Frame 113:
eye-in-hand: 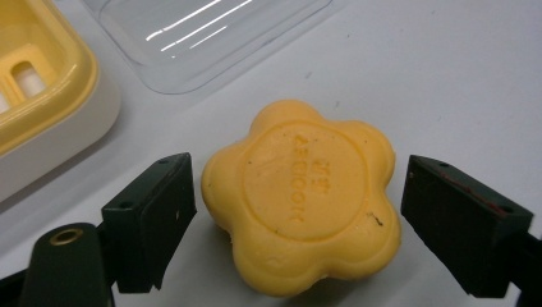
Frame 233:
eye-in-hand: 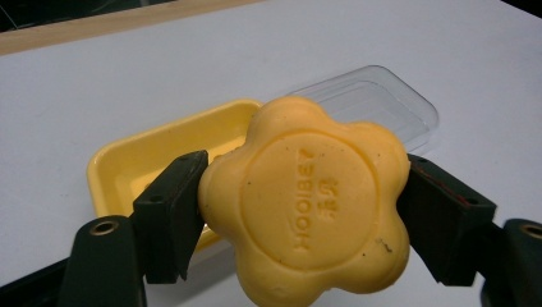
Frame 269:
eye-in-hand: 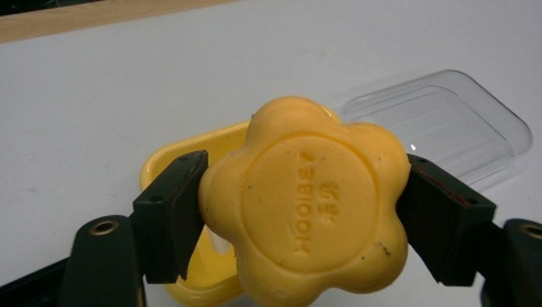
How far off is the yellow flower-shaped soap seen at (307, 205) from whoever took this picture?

Close to 2.7 inches.

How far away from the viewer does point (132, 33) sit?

Maybe 11.0 inches.

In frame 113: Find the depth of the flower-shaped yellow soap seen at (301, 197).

I'd estimate 3.1 inches.

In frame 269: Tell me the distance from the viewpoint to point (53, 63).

Roughly 9.8 inches.

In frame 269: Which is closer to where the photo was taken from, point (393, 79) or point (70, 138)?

Point (70, 138) is closer.

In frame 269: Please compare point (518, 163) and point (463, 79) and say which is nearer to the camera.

Point (518, 163), by the look of it.

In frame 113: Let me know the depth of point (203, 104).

Looks like 5.3 inches.

